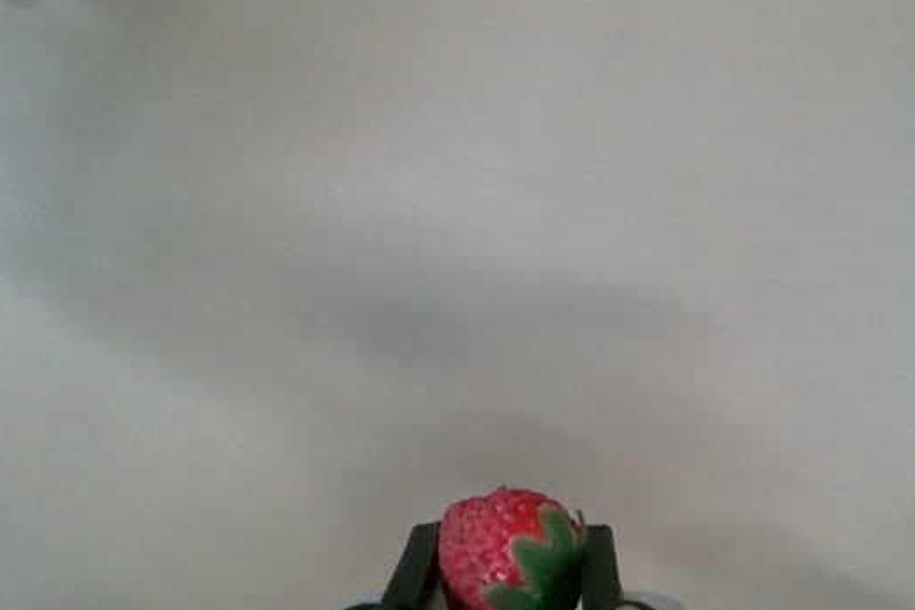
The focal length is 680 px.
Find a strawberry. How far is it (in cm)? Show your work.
Position in the image: (512, 545)
Endpoints: (440, 568), (579, 583)
Size in the image = √((579 - 440)² + (583 - 568)²) = 140 px
Physical size ≈ 2.8 cm
Depth = focal length × physical size / size in the image = 680 × 2.8 / 140 = 13.6 cm
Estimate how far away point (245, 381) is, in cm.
30.5
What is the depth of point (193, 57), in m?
0.325
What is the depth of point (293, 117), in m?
0.305
